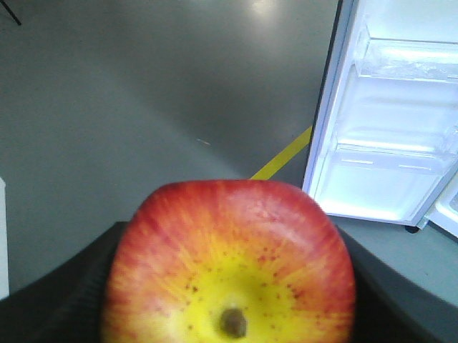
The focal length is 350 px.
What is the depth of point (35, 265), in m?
1.176
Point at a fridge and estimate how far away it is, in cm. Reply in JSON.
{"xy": [382, 162], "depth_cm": 89.9}
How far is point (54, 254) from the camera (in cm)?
119.8
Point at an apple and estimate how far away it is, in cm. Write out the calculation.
Position in the image: (222, 260)
Edge pixels: (113, 261), (350, 261)
Size in the image = 350 - 113 = 237 px
Physical size ~ 5.9 cm
Distance = focal length * physical size / size in the image = 350 * 5.9 / 237 = 8.7 cm
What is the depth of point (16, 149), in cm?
151.7
